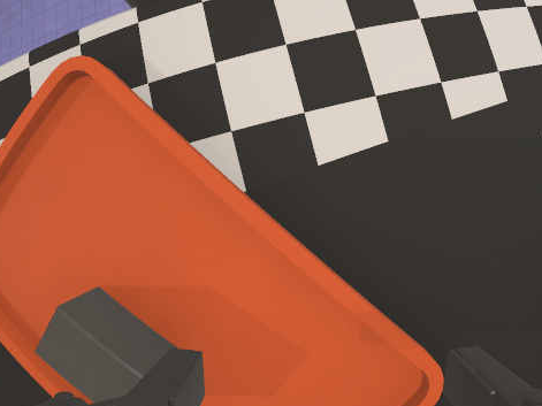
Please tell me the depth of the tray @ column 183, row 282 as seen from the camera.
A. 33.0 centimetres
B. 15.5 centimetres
B

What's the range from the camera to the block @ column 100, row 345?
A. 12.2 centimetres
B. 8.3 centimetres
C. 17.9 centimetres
A

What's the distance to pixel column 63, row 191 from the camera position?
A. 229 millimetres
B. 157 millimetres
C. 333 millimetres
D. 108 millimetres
B

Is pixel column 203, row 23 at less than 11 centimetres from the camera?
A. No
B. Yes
A

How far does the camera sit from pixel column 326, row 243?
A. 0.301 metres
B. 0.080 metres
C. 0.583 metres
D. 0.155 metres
D

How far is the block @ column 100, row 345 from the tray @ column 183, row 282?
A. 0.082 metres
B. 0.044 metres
B

